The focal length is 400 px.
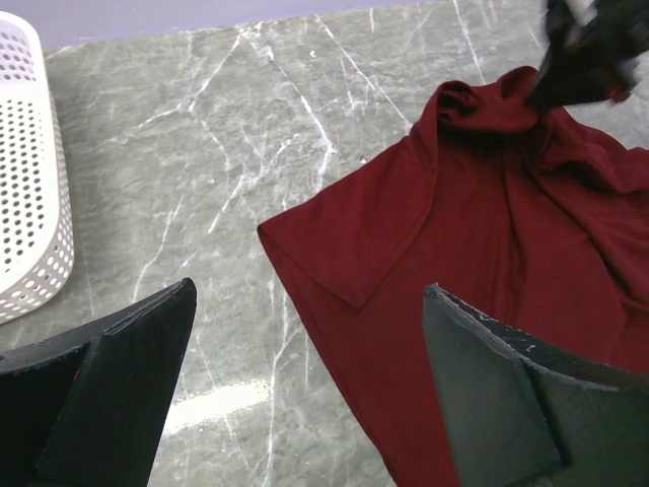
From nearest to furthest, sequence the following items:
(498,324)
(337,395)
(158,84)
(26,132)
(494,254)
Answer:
(498,324), (337,395), (494,254), (26,132), (158,84)

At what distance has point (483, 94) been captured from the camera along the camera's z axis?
47.9cm

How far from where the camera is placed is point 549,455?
0.217ft

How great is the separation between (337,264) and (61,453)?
333 millimetres

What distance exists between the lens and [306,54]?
55.8cm

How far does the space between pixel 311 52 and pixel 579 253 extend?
42.7cm

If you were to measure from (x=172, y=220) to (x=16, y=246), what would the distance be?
0.148 metres

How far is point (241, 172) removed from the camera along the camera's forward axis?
1.486 ft

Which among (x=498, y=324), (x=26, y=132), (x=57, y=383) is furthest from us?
(x=26, y=132)

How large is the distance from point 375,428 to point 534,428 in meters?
0.293

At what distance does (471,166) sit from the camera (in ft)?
1.546

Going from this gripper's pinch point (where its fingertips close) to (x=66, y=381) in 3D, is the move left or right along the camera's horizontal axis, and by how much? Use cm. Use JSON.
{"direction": "left", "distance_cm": 4.4}

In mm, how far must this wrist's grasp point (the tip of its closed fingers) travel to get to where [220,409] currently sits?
236

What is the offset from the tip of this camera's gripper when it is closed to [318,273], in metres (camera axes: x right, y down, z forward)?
(0.002, 0.009, 0.246)

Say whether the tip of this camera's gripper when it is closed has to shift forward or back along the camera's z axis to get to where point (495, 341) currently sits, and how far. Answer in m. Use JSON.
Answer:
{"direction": "back", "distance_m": 0.059}

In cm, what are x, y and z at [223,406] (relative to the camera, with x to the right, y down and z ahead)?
(-8.5, 13.7, 33.7)

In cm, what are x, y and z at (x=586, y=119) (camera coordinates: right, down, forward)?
(36.3, -17.5, 54.0)

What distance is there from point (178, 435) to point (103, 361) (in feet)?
0.909

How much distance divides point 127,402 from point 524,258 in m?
0.392

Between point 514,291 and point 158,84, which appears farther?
point 158,84

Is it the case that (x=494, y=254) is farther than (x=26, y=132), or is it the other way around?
(x=26, y=132)

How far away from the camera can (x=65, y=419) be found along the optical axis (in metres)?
0.076

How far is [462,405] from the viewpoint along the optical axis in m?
0.106

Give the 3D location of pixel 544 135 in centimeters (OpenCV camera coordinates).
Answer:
(25.2, -12.6, 44.9)

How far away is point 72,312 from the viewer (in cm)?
36.3

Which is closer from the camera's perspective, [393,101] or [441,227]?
[441,227]

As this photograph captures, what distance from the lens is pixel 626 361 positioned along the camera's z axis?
0.372 m
